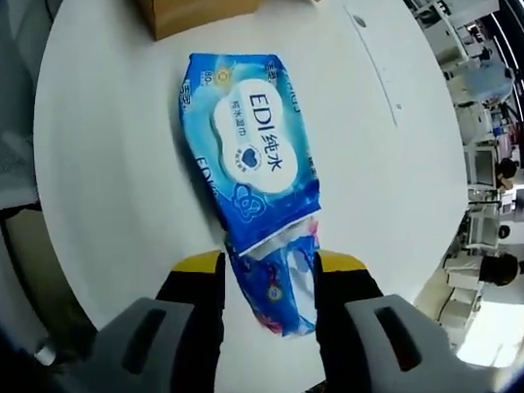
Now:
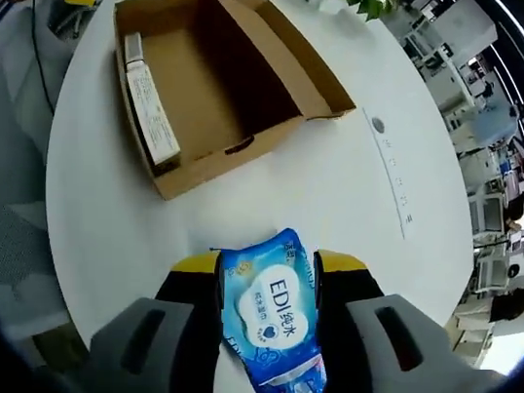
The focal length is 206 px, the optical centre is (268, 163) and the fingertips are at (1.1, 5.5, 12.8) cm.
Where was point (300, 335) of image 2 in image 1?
[288, 176]
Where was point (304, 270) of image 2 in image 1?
[286, 91]
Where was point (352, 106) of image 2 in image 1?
out of view
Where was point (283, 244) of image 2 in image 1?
[264, 63]
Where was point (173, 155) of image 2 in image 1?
out of view
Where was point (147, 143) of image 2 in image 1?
out of view
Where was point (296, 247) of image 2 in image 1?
[277, 67]
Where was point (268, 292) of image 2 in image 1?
[247, 103]
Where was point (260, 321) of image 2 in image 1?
[238, 138]
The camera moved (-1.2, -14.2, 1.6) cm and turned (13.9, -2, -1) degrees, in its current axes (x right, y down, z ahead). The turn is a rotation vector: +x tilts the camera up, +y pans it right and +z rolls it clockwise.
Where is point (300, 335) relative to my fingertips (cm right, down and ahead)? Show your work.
Same point in image 1: (288, 176)
Lens distortion: too large to triangulate
Depth ≈ 17.5 cm
Right of the camera ≈ 3.7 cm
Down from the camera ≈ 20.1 cm
From the fingertips = (right, down, depth) - fingertips = (3.7, 20.1, 17.5) - (1.1, 5.5, 12.8) = (2.6, 14.6, 4.7) cm
Would the fingertips close on that exact spot? no
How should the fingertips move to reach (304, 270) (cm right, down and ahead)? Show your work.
Same point in image 1: (286, 91)
Lens distortion: too large to triangulate
Depth ≈ 20.3 cm
Right of the camera ≈ 3.9 cm
Down from the camera ≈ 11.8 cm
From the fingertips = (right, down, depth) - fingertips = (3.9, 11.8, 20.3) - (1.1, 5.5, 12.8) = (2.8, 6.3, 7.5) cm
Would the fingertips close on that exact spot? no
